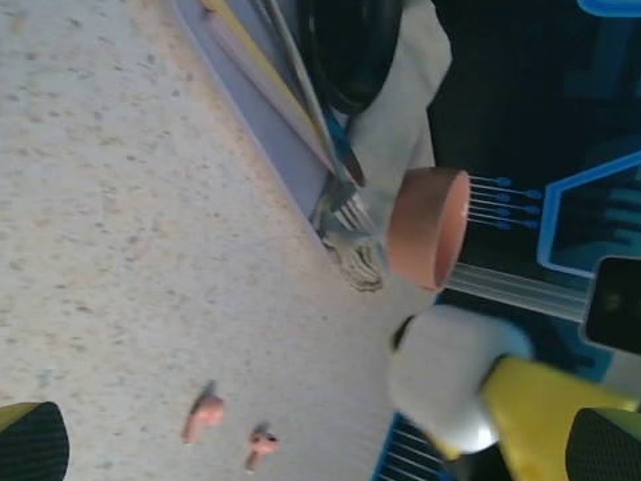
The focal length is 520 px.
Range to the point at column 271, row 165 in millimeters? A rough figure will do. about 315 mm
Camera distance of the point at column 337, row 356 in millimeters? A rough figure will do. about 523 mm
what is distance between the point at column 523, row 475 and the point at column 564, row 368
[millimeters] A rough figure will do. about 754 mm
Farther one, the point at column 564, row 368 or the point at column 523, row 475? the point at column 564, row 368
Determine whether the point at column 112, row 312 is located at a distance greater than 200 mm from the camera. yes
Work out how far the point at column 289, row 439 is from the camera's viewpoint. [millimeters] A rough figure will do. about 461 mm
